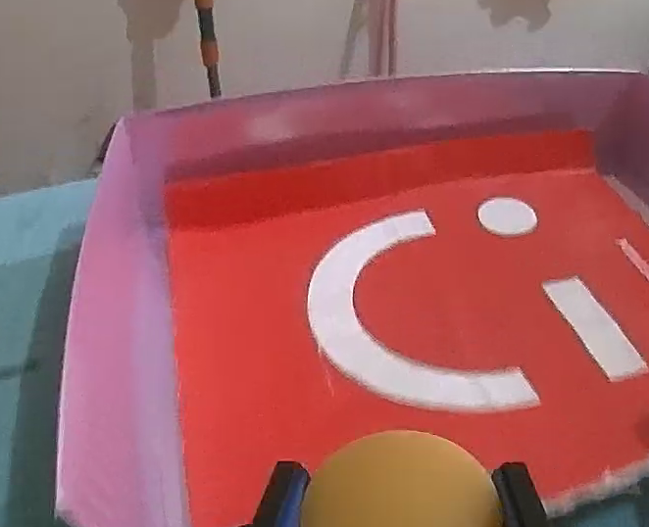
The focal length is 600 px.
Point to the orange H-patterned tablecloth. I'd need a view that shows the orange H-patterned tablecloth, and this one doesn't.
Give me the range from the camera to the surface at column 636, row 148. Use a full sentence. The surface at column 636, row 148 has a depth from the camera of 35 cm.
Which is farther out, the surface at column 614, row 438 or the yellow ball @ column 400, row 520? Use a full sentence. Checking the surface at column 614, row 438 against the yellow ball @ column 400, row 520, the farther from the camera turns out to be the surface at column 614, row 438.
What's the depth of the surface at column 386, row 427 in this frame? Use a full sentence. From where the picture was taken, the surface at column 386, row 427 is about 21 cm away.
